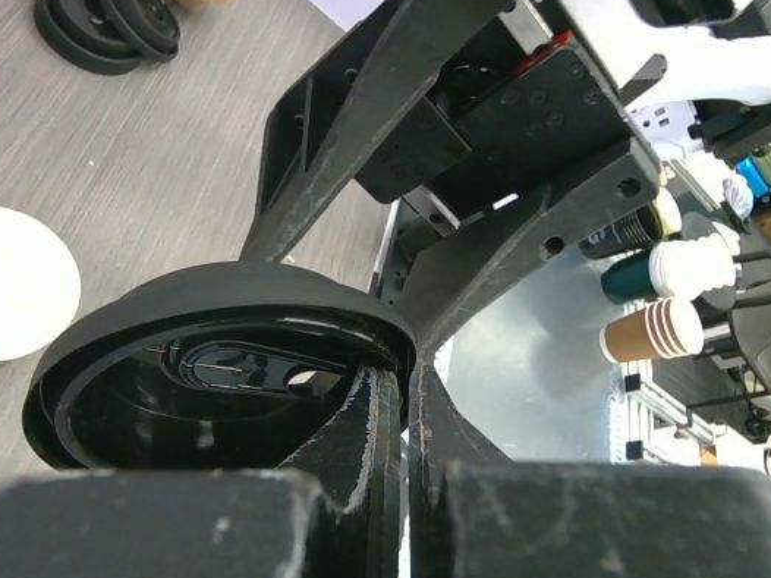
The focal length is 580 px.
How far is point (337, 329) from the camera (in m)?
0.133
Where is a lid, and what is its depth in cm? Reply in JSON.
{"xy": [217, 364], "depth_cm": 15.3}
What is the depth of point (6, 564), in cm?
3.0
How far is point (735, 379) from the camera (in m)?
3.479
